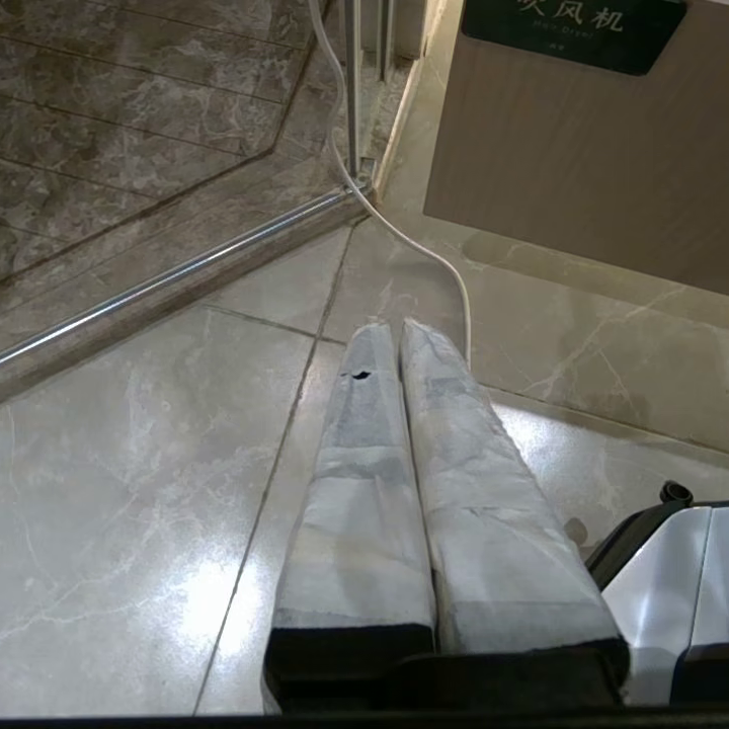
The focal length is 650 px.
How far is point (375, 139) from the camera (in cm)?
74.1
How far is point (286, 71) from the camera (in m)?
0.787
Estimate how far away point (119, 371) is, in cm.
70.8
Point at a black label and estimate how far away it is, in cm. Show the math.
Position in the image: (609, 33)
Edge pixels: (473, 37), (669, 37)
Apparent span = 669 − 473 = 196 px
Real span ≈ 9.3 cm
Distance from the camera = focal length × real span ÷ apparent span = 650 × 9.3 ÷ 196 = 30.8 cm
